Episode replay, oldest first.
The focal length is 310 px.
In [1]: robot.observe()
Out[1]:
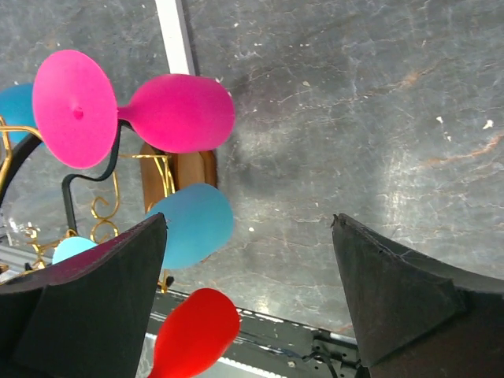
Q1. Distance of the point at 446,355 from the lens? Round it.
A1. 7 cm

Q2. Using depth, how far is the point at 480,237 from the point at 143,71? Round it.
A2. 51 cm

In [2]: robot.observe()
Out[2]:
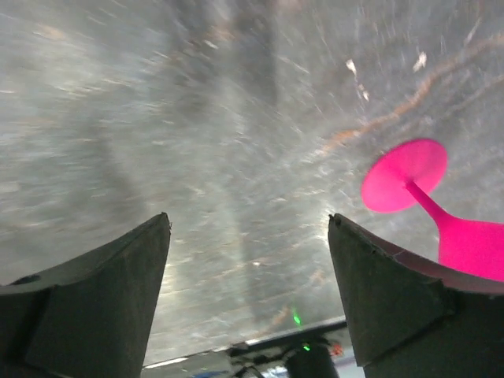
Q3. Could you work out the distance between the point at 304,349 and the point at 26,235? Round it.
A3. 33 cm

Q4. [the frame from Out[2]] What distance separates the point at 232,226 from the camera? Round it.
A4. 25 cm

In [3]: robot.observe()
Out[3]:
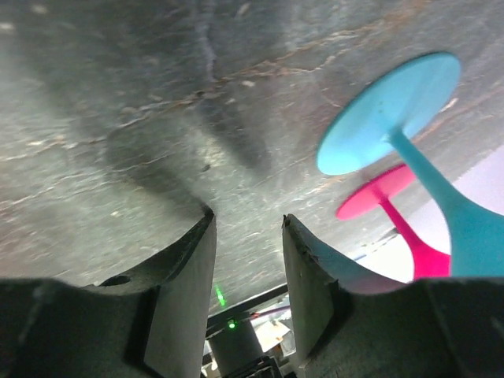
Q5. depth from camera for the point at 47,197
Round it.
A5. 9 cm

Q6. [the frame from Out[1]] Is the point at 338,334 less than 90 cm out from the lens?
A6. yes

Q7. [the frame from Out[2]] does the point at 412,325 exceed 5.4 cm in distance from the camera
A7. yes

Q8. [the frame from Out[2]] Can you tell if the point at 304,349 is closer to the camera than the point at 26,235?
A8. no

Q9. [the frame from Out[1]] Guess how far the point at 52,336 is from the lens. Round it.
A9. 7 cm

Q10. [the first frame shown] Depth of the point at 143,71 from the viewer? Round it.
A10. 47 cm

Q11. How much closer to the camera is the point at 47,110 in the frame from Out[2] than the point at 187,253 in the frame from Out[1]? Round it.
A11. 14 cm

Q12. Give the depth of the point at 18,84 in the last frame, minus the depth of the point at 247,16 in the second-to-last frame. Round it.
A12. -10 cm

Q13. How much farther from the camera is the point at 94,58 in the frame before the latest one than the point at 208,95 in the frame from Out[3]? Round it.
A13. 7 cm

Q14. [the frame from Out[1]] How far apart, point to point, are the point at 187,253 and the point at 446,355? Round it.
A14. 26 cm

